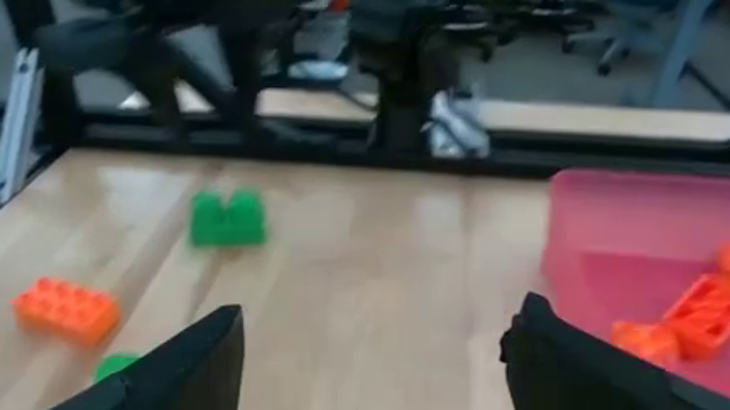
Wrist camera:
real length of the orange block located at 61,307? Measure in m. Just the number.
0.066
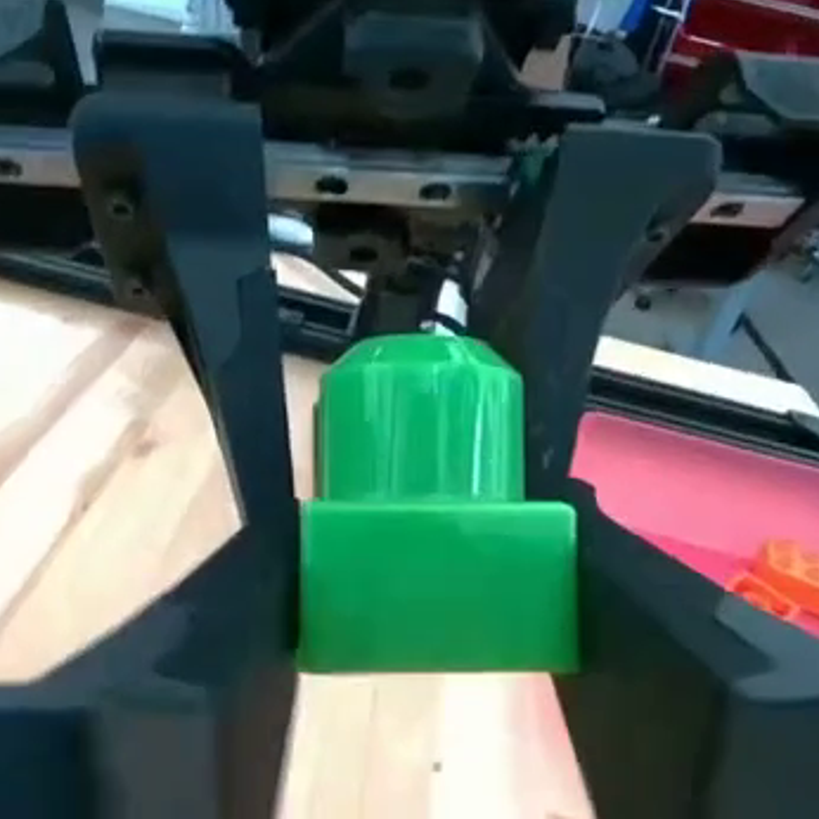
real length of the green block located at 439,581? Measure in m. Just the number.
0.031
